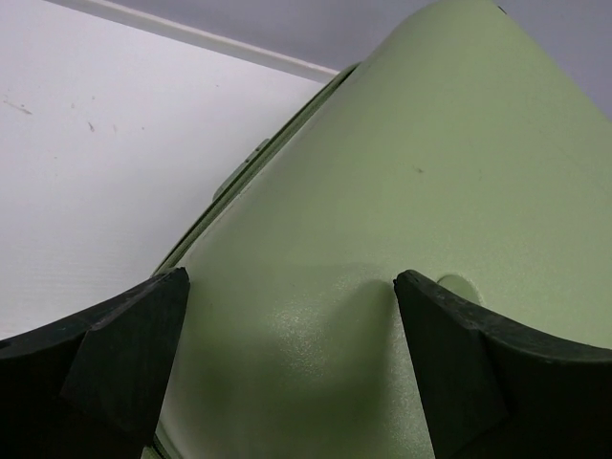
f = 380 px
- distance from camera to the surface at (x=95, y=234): 12.6 inches.
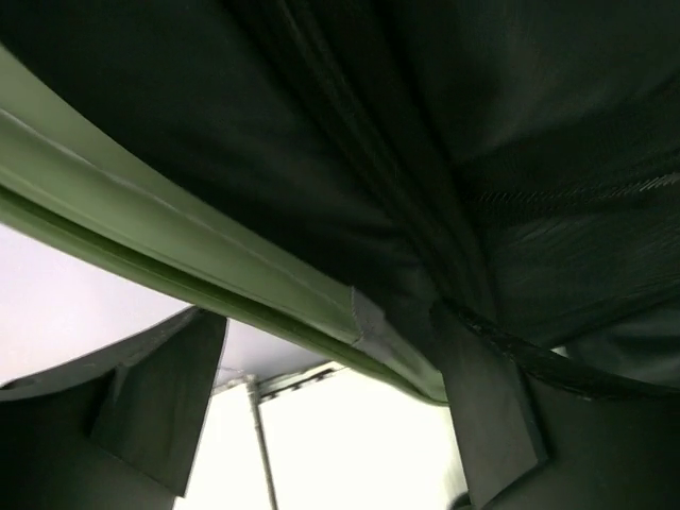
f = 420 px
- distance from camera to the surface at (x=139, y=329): 13.7 inches.
